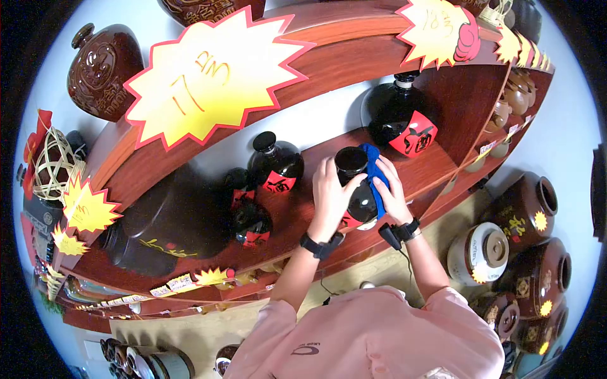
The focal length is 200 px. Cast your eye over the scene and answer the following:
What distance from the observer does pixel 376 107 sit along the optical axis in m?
0.467

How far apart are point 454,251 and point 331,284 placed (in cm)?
101.0

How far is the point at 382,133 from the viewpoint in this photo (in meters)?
0.483

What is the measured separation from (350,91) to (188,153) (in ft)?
1.726

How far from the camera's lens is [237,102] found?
0.132 metres

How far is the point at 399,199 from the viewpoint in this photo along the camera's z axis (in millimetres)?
378

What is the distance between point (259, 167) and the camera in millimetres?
505

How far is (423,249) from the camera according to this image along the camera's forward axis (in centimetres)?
35.4

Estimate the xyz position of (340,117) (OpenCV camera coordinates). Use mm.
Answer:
(95, -243, 584)

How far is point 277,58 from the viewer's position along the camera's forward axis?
111 mm

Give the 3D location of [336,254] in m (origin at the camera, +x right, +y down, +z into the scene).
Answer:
(0.144, 0.338, 1.033)

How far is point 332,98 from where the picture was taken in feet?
1.815

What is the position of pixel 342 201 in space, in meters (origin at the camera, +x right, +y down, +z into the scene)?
(0.058, 0.015, 0.352)

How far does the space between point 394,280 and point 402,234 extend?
1.170 metres

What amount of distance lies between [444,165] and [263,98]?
62.1cm

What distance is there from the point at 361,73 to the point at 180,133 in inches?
6.65

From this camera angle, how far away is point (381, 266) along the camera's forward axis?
139.5 centimetres
